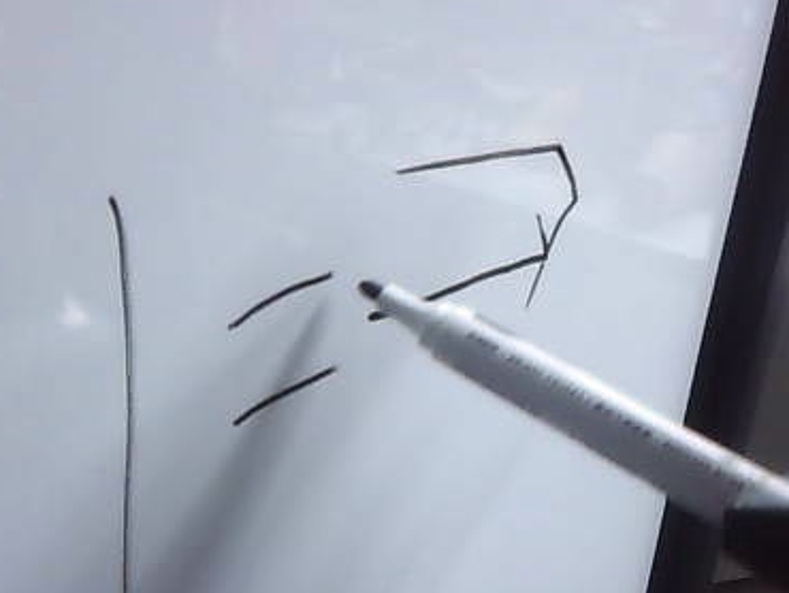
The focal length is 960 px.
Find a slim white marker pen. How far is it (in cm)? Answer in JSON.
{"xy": [681, 461], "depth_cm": 21.1}
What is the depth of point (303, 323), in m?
0.251
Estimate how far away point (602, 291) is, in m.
0.347
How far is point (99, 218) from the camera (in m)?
0.199
